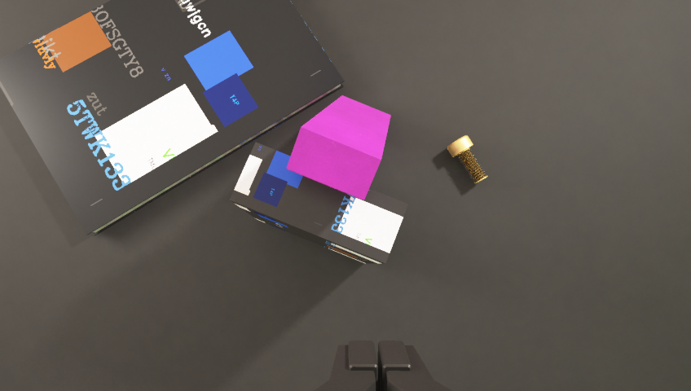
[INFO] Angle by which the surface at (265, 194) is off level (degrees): 0 deg
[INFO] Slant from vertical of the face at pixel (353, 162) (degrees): 62 deg
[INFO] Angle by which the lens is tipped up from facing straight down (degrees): 9 deg
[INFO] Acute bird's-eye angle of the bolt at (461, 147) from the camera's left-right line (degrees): 59 deg
